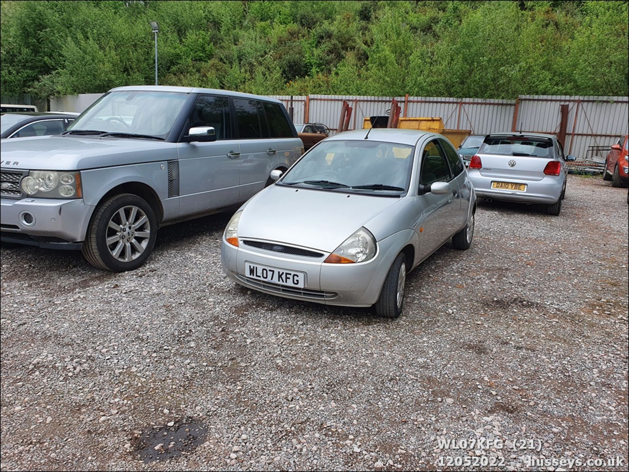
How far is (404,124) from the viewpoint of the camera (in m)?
16.7

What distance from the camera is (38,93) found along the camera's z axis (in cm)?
2873

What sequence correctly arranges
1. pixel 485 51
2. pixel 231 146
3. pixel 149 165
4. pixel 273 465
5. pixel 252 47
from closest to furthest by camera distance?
pixel 273 465, pixel 149 165, pixel 231 146, pixel 485 51, pixel 252 47

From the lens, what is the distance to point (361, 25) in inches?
1421

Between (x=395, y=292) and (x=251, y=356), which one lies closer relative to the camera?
(x=251, y=356)

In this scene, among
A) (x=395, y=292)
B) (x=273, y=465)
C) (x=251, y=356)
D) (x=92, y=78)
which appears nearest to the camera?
(x=273, y=465)

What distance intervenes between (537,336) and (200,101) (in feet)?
14.6

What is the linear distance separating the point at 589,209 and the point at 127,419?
9.87m

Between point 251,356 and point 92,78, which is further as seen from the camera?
point 92,78

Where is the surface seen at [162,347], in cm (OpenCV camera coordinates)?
(-107, 78, 337)

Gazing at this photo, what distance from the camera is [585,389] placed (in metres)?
2.97

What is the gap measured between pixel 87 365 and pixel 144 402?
22.2 inches

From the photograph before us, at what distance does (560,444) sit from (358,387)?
44.4 inches

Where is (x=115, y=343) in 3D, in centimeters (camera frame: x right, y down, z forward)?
(-139, 75, 333)

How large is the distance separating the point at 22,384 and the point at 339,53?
3398cm

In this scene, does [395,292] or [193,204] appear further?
[193,204]

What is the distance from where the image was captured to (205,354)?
332cm

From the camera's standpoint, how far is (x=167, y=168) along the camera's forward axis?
5.18 meters

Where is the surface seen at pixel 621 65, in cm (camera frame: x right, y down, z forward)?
(1270, -707, 1977)

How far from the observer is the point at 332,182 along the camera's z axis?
475cm

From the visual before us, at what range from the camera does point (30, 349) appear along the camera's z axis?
3.03m

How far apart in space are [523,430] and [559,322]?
1772 millimetres

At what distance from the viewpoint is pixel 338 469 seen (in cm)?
223
